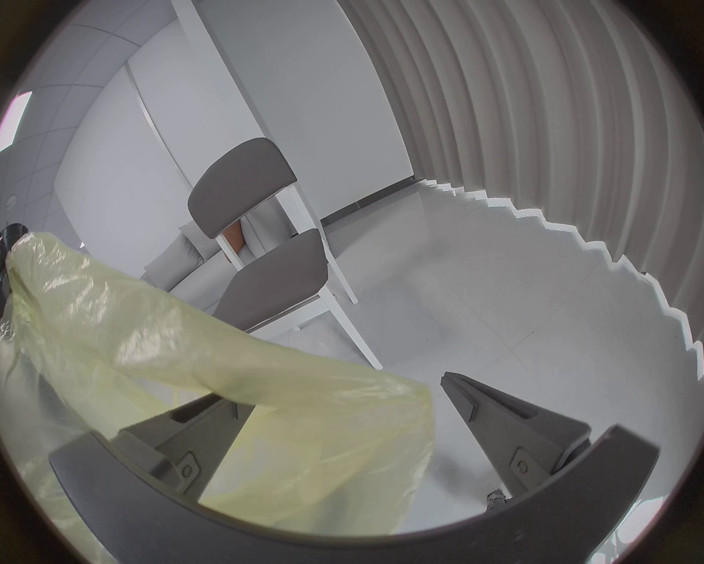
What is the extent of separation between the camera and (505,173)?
0.861m

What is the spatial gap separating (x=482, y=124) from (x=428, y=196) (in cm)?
76.7

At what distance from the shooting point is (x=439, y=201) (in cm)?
136.2

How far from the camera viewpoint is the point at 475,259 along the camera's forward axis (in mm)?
799

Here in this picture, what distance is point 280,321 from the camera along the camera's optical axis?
424 millimetres

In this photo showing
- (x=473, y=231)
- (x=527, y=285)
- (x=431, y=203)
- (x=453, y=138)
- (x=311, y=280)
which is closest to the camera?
(x=311, y=280)

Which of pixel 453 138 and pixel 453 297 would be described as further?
pixel 453 138

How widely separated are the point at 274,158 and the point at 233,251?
1.257 ft

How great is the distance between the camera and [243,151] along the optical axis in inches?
19.01

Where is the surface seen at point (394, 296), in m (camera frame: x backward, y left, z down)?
(-0.857, -0.195, 0.064)

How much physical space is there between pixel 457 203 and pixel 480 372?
3.958ft

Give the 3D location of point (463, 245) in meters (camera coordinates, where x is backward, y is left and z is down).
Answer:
(-0.894, -0.578, -0.186)

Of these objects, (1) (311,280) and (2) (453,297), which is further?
(2) (453,297)

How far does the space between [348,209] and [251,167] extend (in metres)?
1.445

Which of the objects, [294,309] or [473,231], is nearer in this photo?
[294,309]

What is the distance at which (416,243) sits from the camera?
1081mm

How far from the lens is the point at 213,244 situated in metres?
1.420

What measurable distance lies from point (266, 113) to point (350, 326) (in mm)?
1895

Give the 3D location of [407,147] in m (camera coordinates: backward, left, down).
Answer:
(-1.618, -0.557, -1.328)

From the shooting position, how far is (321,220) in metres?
1.871

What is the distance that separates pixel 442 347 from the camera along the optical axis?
1.935 feet

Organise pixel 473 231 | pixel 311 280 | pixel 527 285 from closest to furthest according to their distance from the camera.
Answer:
pixel 311 280 → pixel 527 285 → pixel 473 231

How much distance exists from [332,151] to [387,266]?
1.266 m
